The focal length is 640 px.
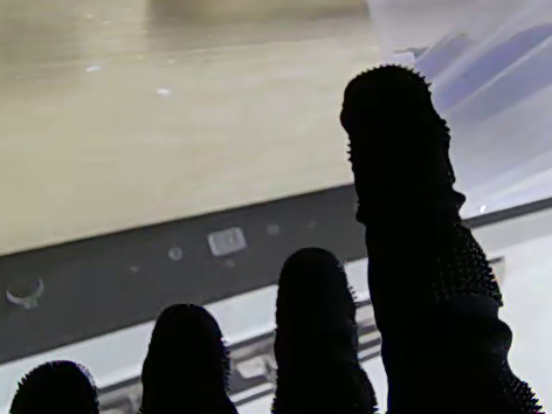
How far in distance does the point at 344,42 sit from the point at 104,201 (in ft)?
0.64

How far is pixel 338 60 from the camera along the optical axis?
247 mm

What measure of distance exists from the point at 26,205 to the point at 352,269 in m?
0.27

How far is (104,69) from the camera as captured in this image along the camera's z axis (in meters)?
0.21

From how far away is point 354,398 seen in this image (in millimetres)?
128

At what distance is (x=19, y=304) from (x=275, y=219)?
0.19 metres

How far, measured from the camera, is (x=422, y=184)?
0.356 ft

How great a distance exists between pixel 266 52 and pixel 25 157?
11.3 centimetres

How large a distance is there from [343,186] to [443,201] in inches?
17.23

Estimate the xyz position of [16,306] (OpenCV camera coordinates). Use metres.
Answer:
(-0.165, 0.063, 0.446)

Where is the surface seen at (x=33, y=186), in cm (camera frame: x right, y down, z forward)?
(-11.1, -1.1, 31.6)

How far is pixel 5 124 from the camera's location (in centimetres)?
23.4

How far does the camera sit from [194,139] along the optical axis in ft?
1.00

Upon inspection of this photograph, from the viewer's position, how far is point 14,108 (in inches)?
8.75

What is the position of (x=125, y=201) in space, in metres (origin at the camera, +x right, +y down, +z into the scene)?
(-0.085, -0.004, 0.388)

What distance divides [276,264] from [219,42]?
31.6cm

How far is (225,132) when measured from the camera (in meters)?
0.30

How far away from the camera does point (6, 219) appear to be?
362mm
